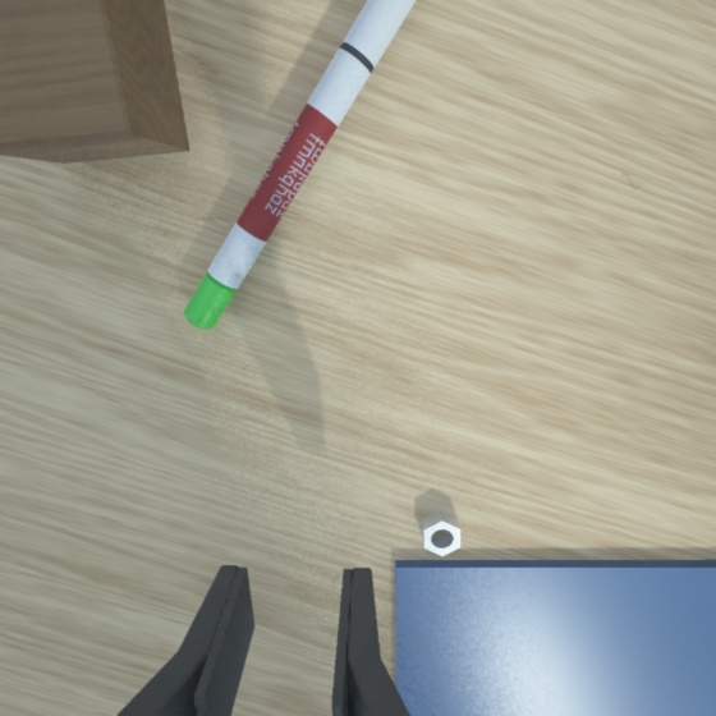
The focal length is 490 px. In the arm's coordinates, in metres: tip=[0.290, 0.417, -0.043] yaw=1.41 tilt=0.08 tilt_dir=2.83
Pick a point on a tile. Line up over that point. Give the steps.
Tile: at (556, 637)
Where the gripper would land: (311, 526)
Error right in the image ≈ 0.071 m
Error up in the image ≈ -0.035 m
Image right, in the arm's axes = (cos(yaw), sin(yaw)) = (cos(1.41), sin(1.41)) = (0.160, 0.987)
Image up, in the arm's axes = (-sin(yaw), cos(yaw)) = (-0.987, 0.160)
Move = error right * image right + error up * image up = 0.071 * (0.160, 0.987) + (-0.035) * (-0.987, 0.160) = (0.046, 0.064) m
New position = tip + move = (0.290, 0.417) + (0.046, 0.064) = (0.336, 0.481) m
Distance to move = sqrt(0.046^2 + 0.064^2) = 0.079 m
Lined up already (within 0.02 m)? 0.079 >= 0.02, so no
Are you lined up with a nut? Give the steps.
Nut: at (443, 541)
Where the gripper would land: (311, 526)
Error right in the image ≈ 0.037 m
Error up in the image ≈ -0.003 m
Image right, in the arm's axes = (cos(yaw), sin(yaw)) = (cos(1.41), sin(1.41)) = (0.160, 0.987)
Image up, in the arm's axes = (-sin(yaw), cos(yaw)) = (-0.987, 0.160)
Move = error right * image right + error up * image up = 0.037 * (0.160, 0.987) + (-0.003) * (-0.987, 0.160) = (0.009, 0.036) m
New position = tip + move = (0.290, 0.417) + (0.009, 0.036) = (0.299, 0.453) m
Distance to move = sqrt(0.009^2 + 0.036^2) = 0.037 m
Lined up (within 0.02 m)? 0.037 >= 0.02, so no
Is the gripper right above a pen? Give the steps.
Pen: at (297, 156)
Where the gripper would land: (311, 526)
Error right in the image ≈ 0.003 m
Error up in the image ≈ 0.096 m
Image right, in the arm's axes = (cos(yaw), sin(yaw)) = (cos(1.41), sin(1.41)) = (0.160, 0.987)
Image up, in the arm's axes = (-sin(yaw), cos(yaw)) = (-0.987, 0.160)
Move = error right * image right + error up * image up = 0.003 * (0.160, 0.987) + 0.096 * (-0.987, 0.160) = (-0.094, 0.018) m
New position = tip + move = (0.290, 0.417) + (-0.094, 0.018) = (0.196, 0.435) m
Distance to move = sqrt((-0.094)^2 + 0.018^2) = 0.096 m
Lined up (within 0.02 m)? 0.096 >= 0.02, so no
